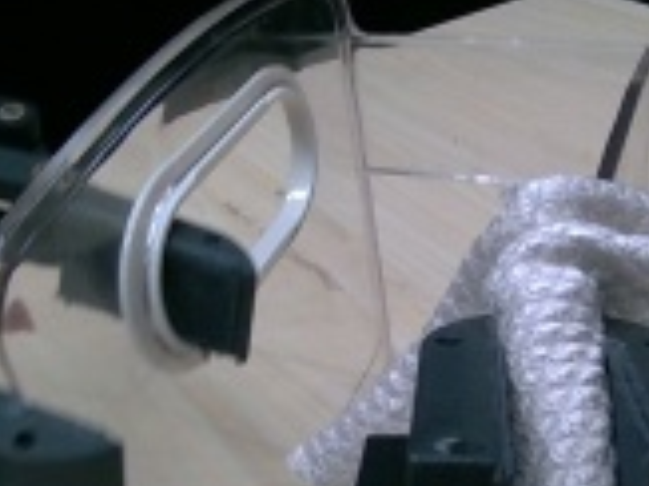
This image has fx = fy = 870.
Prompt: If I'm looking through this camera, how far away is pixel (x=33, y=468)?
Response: 11.9 centimetres

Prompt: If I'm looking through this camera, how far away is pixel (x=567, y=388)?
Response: 8.5 centimetres

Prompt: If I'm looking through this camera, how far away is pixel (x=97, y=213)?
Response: 15.8 centimetres

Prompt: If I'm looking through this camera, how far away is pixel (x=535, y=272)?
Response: 9.2 centimetres

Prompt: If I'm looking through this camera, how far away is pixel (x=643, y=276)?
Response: 9.5 centimetres

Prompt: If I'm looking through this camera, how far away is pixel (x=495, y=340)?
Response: 9.1 centimetres

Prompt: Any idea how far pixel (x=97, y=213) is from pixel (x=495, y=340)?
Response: 8.9 centimetres

